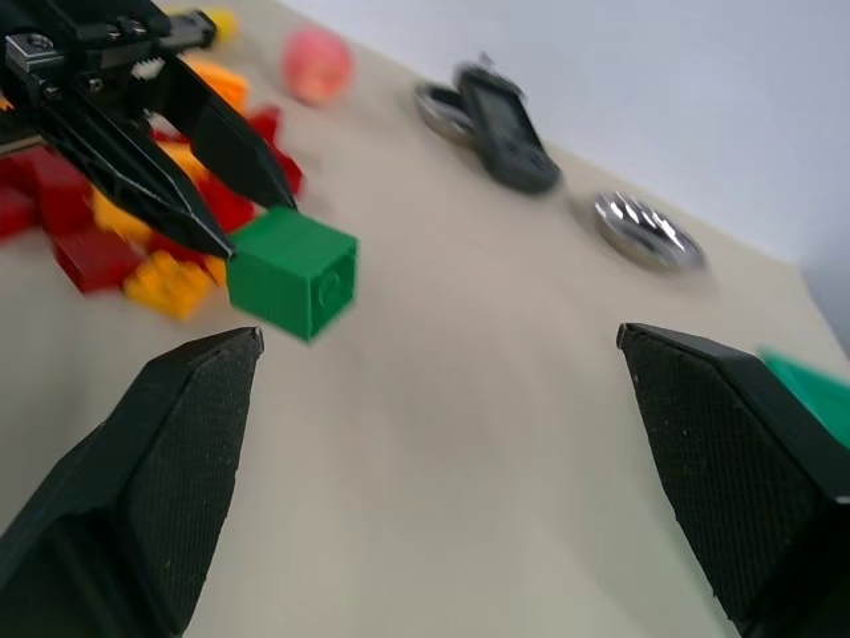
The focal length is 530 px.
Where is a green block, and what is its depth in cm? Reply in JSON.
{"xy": [294, 266], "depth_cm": 18.2}
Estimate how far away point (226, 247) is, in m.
0.176
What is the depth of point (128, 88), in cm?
19.3
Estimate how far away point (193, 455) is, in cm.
7.1
